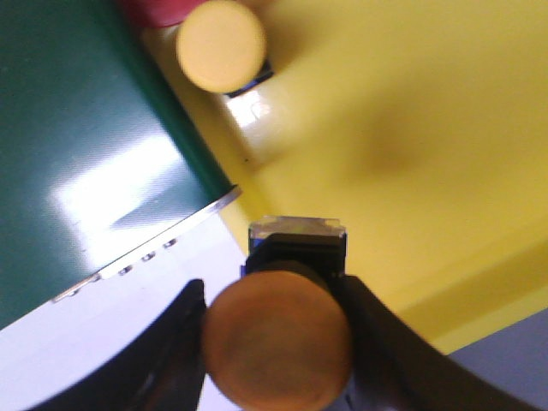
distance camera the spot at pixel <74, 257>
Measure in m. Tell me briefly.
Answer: Maybe 0.218 meters.
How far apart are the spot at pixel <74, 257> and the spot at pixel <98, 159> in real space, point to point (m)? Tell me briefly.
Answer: Around 0.053 meters.
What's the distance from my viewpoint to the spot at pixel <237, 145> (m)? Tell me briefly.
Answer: About 0.271 meters from the camera.
